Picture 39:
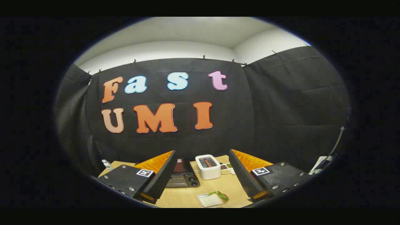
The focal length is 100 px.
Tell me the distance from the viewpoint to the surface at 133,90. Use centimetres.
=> Roughly 89.4 centimetres from the viewpoint.
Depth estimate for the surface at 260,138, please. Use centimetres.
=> Roughly 106.1 centimetres.
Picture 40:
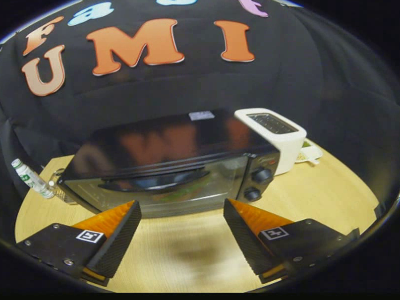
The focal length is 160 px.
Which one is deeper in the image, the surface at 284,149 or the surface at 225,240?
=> The surface at 284,149, by depth.
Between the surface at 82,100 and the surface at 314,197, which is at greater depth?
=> The surface at 82,100 is the more distant one.
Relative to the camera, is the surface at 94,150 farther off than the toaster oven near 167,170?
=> yes
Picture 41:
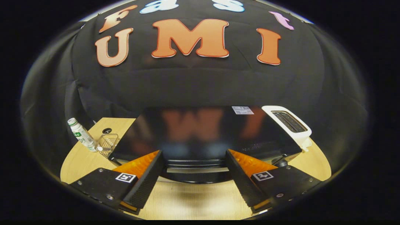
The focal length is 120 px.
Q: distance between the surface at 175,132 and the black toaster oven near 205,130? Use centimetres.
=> roughly 6.3 centimetres
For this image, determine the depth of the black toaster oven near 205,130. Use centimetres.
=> Close to 24.3 centimetres.
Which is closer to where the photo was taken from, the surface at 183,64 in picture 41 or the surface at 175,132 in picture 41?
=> The surface at 175,132 in picture 41 is closer to the camera.
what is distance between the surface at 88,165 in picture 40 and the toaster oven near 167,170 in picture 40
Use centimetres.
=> Just about 13.6 centimetres.
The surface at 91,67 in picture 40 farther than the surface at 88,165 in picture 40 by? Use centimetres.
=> It's 23.4 centimetres deeper.
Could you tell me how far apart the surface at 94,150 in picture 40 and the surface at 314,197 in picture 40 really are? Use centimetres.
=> About 54.5 centimetres.
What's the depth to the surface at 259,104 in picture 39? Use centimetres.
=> It's roughly 114.7 centimetres from the lens.
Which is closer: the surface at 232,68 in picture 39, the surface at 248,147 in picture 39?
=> the surface at 248,147 in picture 39
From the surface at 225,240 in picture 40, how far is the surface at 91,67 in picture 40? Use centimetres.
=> Roughly 76.6 centimetres.
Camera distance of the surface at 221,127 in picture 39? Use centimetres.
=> Estimated at 104.0 centimetres.
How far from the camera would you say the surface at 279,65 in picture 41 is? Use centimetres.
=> Roughly 51.4 centimetres from the viewpoint.
